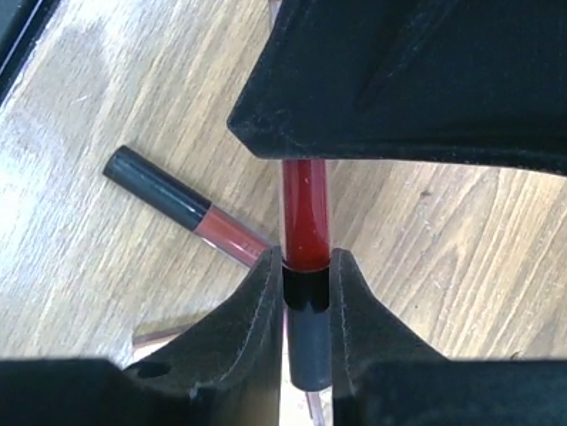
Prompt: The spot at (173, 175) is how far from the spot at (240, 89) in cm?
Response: About 4.2 centimeters, straight-line.

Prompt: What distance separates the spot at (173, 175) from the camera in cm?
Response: Its depth is about 21.7 centimeters.

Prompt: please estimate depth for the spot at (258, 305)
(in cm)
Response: The spot at (258, 305) sits about 10.6 centimeters away.

